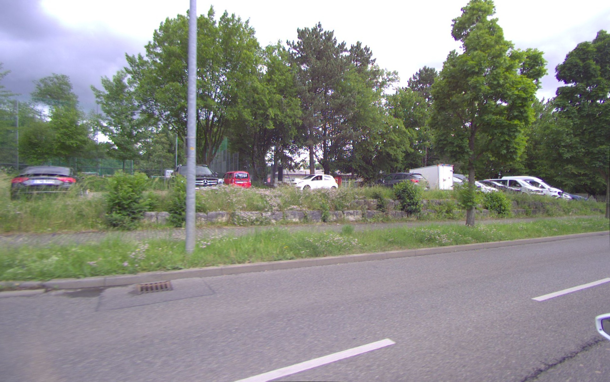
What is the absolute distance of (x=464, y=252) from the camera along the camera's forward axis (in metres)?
8.31

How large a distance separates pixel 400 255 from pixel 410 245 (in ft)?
2.41

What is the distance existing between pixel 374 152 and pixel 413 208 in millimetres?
20992

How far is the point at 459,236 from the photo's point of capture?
9665mm

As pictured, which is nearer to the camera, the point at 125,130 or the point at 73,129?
the point at 73,129

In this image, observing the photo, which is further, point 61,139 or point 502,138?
point 61,139

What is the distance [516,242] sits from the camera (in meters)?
10.2

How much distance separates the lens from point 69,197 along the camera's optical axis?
9444 mm

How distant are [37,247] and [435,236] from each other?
9477mm

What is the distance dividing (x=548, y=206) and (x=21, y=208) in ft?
97.2

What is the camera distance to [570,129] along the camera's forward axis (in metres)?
20.0

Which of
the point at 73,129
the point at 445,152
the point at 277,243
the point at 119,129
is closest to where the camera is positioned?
the point at 277,243

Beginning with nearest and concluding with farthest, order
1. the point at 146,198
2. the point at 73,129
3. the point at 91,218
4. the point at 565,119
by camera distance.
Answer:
1. the point at 91,218
2. the point at 146,198
3. the point at 565,119
4. the point at 73,129

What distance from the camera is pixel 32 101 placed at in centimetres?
2178

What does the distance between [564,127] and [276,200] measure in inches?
738

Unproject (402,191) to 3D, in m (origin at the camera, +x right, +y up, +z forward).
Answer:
(4.69, 0.10, 15.45)

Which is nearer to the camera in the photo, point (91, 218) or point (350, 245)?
point (350, 245)

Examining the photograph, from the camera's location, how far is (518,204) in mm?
21387

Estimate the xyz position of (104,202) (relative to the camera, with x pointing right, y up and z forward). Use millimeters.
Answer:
(-6286, -286, 9670)

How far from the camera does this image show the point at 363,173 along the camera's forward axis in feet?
117

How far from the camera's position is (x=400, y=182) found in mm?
15731

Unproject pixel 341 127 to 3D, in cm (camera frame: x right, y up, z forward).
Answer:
(362, 682, 3370)

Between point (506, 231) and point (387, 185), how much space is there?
5766 mm
